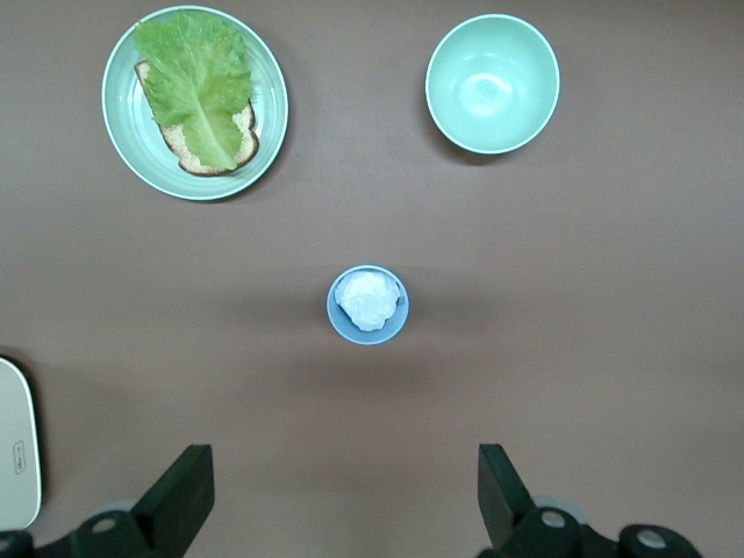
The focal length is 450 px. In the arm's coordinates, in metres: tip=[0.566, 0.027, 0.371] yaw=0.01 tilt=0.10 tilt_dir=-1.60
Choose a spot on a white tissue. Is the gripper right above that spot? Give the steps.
White tissue: at (367, 295)
Where the gripper would land: (367, 284)
Error right in the picture ≈ 0.000 m
Error up in the picture ≈ -0.013 m
Picture right, in the arm's axes = (cos(yaw), sin(yaw)) = (cos(0.01), sin(0.01)) = (1.000, 0.010)
Picture up, in the arm's axes = (-sin(yaw), cos(yaw)) = (-0.010, 1.000)
Move = error right × picture right + error up × picture up = 0.000 × (1.000, 0.010) + (-0.013) × (-0.010, 1.000) = (0.000, -0.013) m
Goal = tip + move = (0.566, 0.027) + (0.000, -0.013) = (0.566, 0.014) m
Length of the move = √(0.000² + (-0.013)²) = 0.013 m
Lined up (within 0.02 m)? 0.013 < 0.02, so yes
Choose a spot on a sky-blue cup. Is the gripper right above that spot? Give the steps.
Sky-blue cup: at (340, 319)
Where the gripper would land: (367, 284)
Error right in the picture ≈ -0.031 m
Error up in the picture ≈ -0.038 m
Picture right, in the arm's axes = (cos(yaw), sin(yaw)) = (cos(0.01), sin(0.01)) = (1.000, 0.010)
Picture up, in the arm's axes = (-sin(yaw), cos(yaw)) = (-0.010, 1.000)
Move = error right × picture right + error up × picture up = -0.031 × (1.000, 0.010) + (-0.038) × (-0.010, 1.000) = (-0.031, -0.038) m
Goal = tip + move = (0.566, 0.027) + (-0.031, -0.038) = (0.535, -0.011) m
Length of the move = √((-0.031)² + (-0.038)²) = 0.049 m
Lined up (within 0.02 m)? 0.049 ≥ 0.02, so no
